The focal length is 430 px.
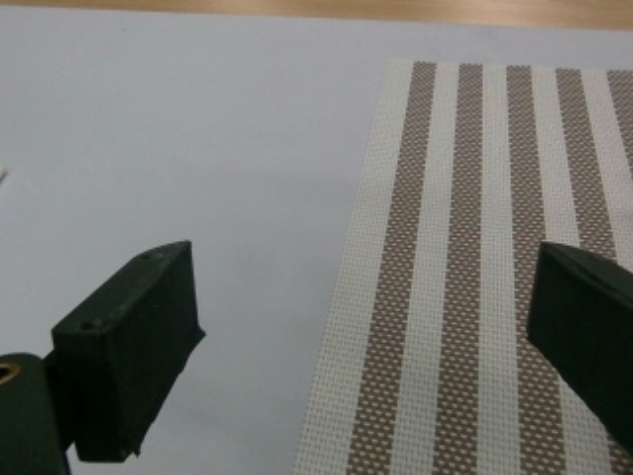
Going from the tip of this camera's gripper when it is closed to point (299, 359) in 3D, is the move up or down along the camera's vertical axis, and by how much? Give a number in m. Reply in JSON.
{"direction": "down", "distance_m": 0.032}

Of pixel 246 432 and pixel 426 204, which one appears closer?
pixel 246 432

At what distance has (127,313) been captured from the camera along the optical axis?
0.068m

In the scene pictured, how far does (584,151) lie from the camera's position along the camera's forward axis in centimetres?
17.3

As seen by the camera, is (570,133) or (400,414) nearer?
(400,414)

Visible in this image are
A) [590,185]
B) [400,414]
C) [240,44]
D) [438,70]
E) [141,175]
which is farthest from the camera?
[240,44]

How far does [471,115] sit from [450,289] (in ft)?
0.297

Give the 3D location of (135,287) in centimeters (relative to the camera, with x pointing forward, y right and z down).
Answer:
(7.4, -3.1, 0.9)

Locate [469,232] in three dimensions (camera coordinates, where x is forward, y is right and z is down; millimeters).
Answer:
(155, 56, -2)

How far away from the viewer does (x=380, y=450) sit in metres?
0.118

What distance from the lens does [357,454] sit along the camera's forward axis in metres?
0.118

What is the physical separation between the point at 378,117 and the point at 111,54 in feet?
0.549

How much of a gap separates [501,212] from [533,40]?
0.394 feet

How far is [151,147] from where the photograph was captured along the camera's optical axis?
0.201m

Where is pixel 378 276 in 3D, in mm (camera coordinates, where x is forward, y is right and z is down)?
(149, 22, 13)

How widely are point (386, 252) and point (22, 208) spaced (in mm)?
156

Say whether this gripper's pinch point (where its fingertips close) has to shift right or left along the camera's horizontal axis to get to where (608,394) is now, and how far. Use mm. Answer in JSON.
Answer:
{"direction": "right", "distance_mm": 37}

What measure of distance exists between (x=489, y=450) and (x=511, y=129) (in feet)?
0.429

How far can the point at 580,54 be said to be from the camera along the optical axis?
0.210m

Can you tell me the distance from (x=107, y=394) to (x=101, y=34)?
0.892ft

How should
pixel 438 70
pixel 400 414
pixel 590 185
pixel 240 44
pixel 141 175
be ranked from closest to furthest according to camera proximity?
1. pixel 400 414
2. pixel 590 185
3. pixel 141 175
4. pixel 438 70
5. pixel 240 44

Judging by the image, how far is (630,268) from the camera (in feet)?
0.461

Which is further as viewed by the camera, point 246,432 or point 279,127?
point 279,127

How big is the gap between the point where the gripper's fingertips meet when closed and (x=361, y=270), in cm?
4.0

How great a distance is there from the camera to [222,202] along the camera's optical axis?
0.177 meters

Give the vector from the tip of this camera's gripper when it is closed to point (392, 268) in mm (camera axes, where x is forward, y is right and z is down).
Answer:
(38, 15, 4)

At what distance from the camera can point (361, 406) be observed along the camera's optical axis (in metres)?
0.125
